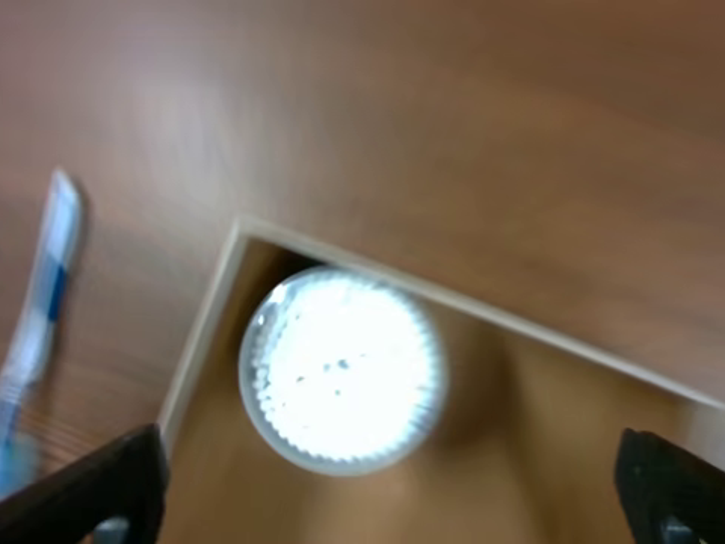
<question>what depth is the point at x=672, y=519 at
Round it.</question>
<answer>0.08 meters</answer>
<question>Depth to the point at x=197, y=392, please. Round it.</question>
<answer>0.29 meters</answer>
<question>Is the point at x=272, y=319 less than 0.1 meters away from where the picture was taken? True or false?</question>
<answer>false</answer>
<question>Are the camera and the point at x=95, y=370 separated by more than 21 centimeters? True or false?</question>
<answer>true</answer>
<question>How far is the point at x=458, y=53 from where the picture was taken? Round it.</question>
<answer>0.28 meters</answer>
